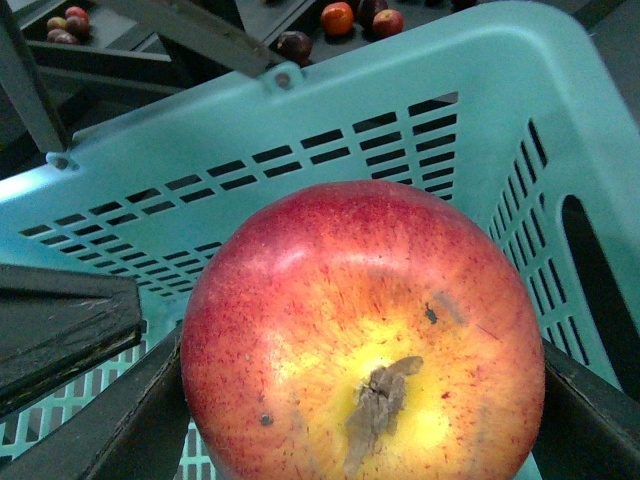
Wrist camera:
The gripper tips — how far from the apple near (363,344)?

0.039 m.

